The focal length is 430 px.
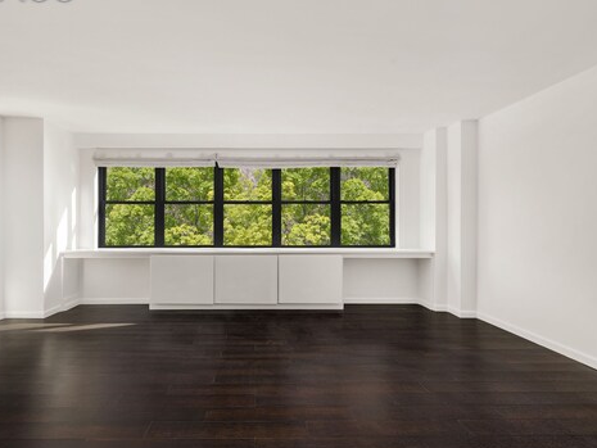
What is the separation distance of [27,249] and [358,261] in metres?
4.28

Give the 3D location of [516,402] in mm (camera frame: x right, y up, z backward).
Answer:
(1349, -1115, -2862)

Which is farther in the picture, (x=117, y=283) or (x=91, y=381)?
(x=117, y=283)

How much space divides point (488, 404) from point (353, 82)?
2.65 metres

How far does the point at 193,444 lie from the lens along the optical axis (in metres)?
2.14

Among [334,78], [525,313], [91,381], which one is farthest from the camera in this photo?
[525,313]

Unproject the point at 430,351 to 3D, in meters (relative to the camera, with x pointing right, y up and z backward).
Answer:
(1.15, -1.13, -3.98)

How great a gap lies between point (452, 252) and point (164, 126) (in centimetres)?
392

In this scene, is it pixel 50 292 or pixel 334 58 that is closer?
pixel 334 58

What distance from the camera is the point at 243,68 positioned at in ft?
11.2

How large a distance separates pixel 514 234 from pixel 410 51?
246cm

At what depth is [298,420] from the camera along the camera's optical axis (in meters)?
2.47

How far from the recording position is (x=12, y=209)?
4722 millimetres

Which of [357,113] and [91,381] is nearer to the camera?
[91,381]

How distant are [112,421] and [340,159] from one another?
4632 millimetres

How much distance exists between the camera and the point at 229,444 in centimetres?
216

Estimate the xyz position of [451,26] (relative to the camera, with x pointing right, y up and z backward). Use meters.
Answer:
(0.95, 1.24, -2.83)

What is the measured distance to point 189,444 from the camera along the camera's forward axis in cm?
214

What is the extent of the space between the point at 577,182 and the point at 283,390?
2967mm

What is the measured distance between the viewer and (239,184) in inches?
247

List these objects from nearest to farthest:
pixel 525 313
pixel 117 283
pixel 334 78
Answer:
1. pixel 334 78
2. pixel 525 313
3. pixel 117 283

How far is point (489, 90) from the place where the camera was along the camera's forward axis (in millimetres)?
4211

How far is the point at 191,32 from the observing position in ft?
9.04
